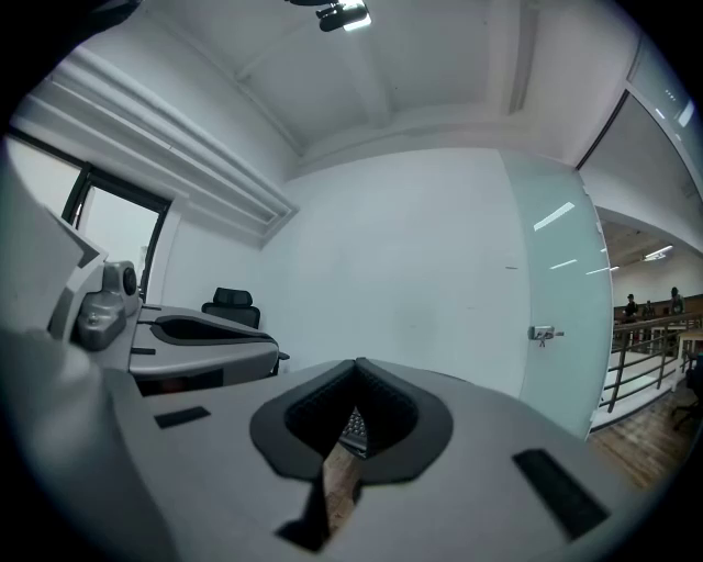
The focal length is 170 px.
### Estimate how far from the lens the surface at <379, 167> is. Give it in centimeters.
around 136.2 cm

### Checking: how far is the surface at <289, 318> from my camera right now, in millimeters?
around 1439 mm

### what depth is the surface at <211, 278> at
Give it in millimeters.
around 1290 mm

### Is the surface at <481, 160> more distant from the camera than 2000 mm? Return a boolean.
false

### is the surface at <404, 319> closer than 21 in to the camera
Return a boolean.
false

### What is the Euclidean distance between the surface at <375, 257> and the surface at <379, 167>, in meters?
around 0.887 m

